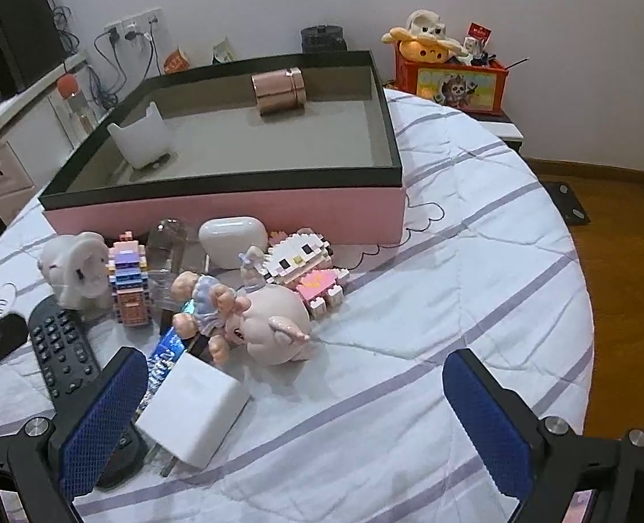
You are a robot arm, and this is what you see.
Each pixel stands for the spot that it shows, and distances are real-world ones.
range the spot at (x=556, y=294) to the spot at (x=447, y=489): 5.4 inches
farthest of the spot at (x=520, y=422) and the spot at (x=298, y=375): the spot at (x=298, y=375)
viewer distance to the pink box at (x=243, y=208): 8.4 inches
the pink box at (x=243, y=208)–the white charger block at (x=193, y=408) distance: 4.8 inches
